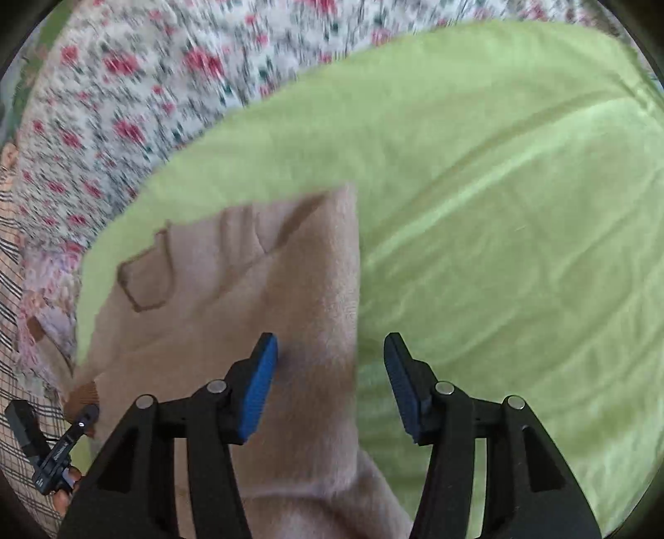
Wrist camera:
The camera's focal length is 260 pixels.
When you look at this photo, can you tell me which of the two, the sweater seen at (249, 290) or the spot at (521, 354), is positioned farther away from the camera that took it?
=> sweater seen at (249, 290)
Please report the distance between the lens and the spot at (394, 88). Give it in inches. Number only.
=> 6.3
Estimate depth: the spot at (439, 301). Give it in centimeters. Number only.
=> 11.9
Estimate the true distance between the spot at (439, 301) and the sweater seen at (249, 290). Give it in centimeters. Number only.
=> 11.3
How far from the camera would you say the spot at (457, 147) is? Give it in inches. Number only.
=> 5.2
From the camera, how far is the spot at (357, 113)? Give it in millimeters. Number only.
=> 168
